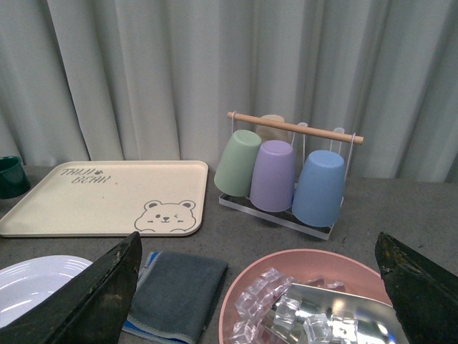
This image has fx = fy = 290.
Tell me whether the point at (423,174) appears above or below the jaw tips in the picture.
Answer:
In the picture, the point at (423,174) is above the jaw tips.
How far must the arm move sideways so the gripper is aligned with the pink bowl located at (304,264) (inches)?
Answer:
I'd say 3 in to the right.
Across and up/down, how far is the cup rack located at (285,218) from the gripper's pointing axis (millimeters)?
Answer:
Shift 93 mm to the right and 260 mm down.
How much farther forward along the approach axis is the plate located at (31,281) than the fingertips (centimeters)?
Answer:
19 cm in the pointing direction.
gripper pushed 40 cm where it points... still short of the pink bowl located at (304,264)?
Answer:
no
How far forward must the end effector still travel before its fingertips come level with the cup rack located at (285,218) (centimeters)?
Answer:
That'd be 34 cm.
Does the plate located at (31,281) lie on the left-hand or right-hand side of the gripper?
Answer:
The plate located at (31,281)? left.
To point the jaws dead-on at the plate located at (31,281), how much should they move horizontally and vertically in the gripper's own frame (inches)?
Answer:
Aligning the claw with the plate located at (31,281) in the tool frame takes 11 in to the left and 10 in down.
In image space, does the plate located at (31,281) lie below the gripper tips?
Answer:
Yes.
